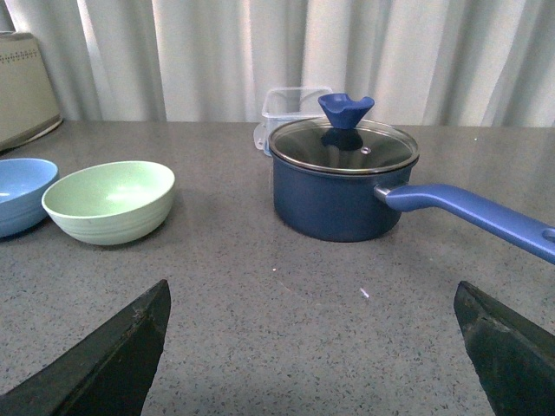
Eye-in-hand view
**Question:** How much larger is the depth of the green bowl at (109, 199) than that of the spot at (321, 171)? Roughly is fine.
**Answer:** approx. 9 centimetres

**Question:** In the actual world, the green bowl at (109, 199) is how far from the spot at (328, 268)? Roughly is fine.
**Answer:** approx. 29 centimetres

**Question:** So which is further, the spot at (328, 268) or the spot at (99, 118)?
**Answer:** the spot at (99, 118)

**Question:** How much extra depth does the spot at (219, 327) have over the spot at (159, 396)? Roughly is fine.
**Answer:** approx. 5 centimetres

**Question:** How far off is the spot at (293, 77) from whoever took this picture? Roughly is fine.
**Answer:** approx. 75 centimetres

**Question:** Along the viewing direction, how far away is the spot at (438, 149)? Roughly is fine.
**Answer:** approx. 64 centimetres

